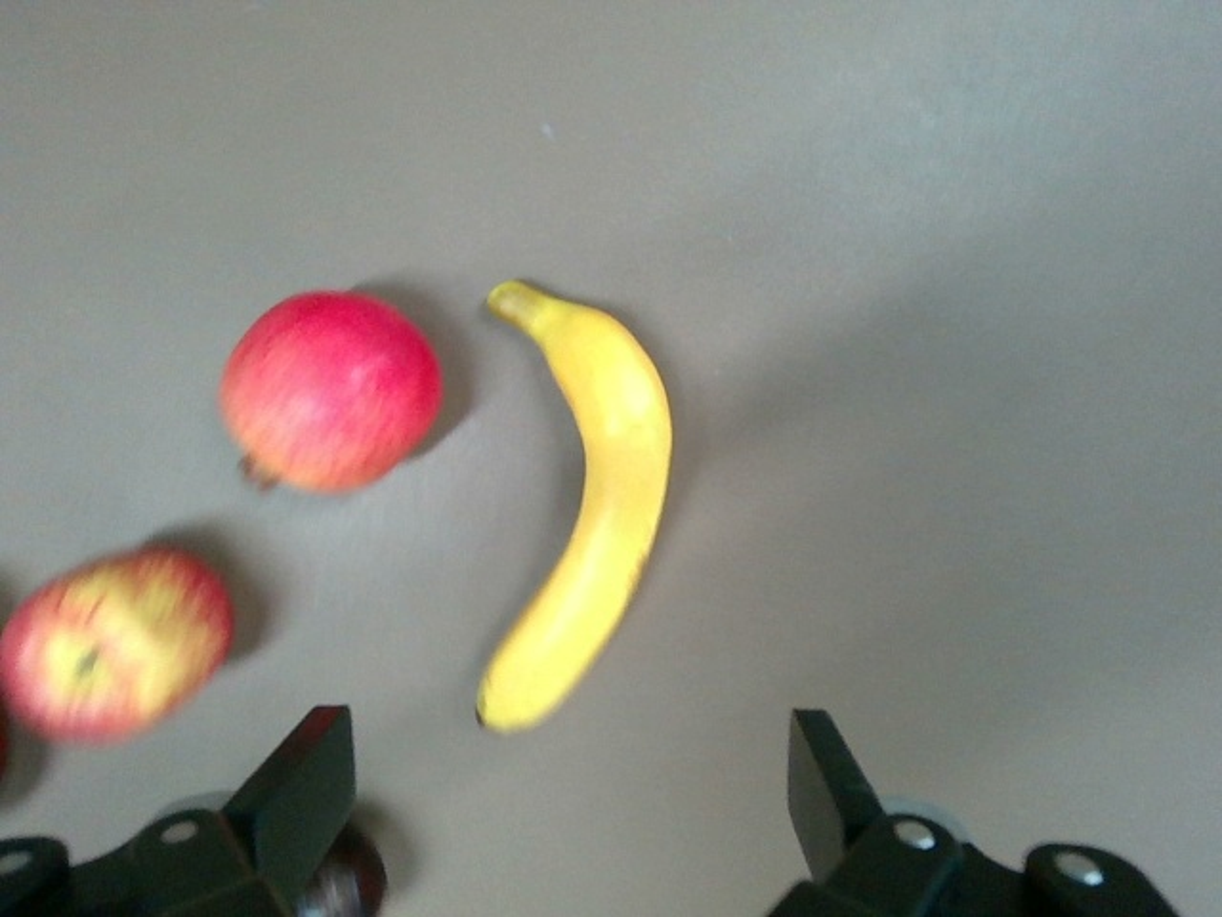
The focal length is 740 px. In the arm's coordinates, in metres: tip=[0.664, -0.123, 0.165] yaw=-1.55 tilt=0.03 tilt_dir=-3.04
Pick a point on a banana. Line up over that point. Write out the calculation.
Banana: at (592, 514)
Spot straight below the gripper: (590, 582)
Offset right in the picture ≈ 0.002 m
Offset up in the picture ≈ 0.027 m
Picture right, in the arm's axes = (cos(yaw), sin(yaw)) = (cos(-1.55), sin(-1.55)) = (0.021, -1.000)
Picture up, in the arm's axes = (-sin(yaw), cos(yaw)) = (1.000, 0.021)
Move = offset right × picture right + offset up × picture up = 0.002 × (0.021, -1.000) + 0.027 × (1.000, 0.021) = (0.027, -0.001) m
Goal = tip + move = (0.664, -0.123) + (0.027, -0.001) = (0.691, -0.124) m
Length of the move = √(0.027² + (-0.001)²) = 0.027 m
Lined up to begin with (within 0.02 m)? 0.027 ≥ 0.02, so no
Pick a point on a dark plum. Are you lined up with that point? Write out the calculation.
Dark plum: at (346, 883)
Spot straight below the gripper: (590, 582)
Offset right in the picture ≈ -0.109 m
Offset up in the picture ≈ -0.132 m
Picture right, in the arm's axes = (cos(yaw), sin(yaw)) = (cos(-1.55), sin(-1.55)) = (0.021, -1.000)
Picture up, in the arm's axes = (-sin(yaw), cos(yaw)) = (1.000, 0.021)
Move = offset right × picture right + offset up × picture up = -0.109 × (0.021, -1.000) + (-0.132) × (1.000, 0.021) = (-0.134, 0.106) m
Goal = tip + move = (0.664, -0.123) + (-0.134, 0.106) = (0.530, -0.017) m
Length of the move = √((-0.134)² + 0.106²) = 0.171 m
Lined up (within 0.02 m)? 0.171 ≥ 0.02, so no
